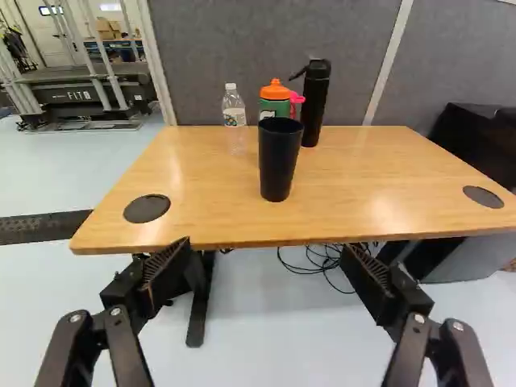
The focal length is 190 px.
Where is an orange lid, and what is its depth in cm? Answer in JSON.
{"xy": [272, 92], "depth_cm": 42.4}
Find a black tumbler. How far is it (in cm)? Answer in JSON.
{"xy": [271, 148], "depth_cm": 36.3}
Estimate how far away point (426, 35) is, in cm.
67.6
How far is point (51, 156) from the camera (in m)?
2.031
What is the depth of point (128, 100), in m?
2.385
